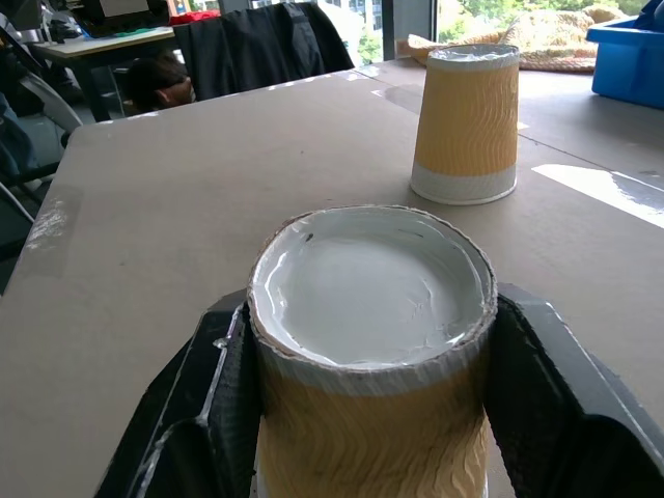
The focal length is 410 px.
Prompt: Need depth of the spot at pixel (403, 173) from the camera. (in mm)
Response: 311 mm

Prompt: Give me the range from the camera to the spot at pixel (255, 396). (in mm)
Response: 84 mm

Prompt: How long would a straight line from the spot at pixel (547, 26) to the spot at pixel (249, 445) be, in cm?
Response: 67 cm

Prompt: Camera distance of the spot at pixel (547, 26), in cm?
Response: 55 cm

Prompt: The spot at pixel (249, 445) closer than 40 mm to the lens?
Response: no

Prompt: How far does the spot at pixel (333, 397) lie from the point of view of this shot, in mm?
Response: 70 mm

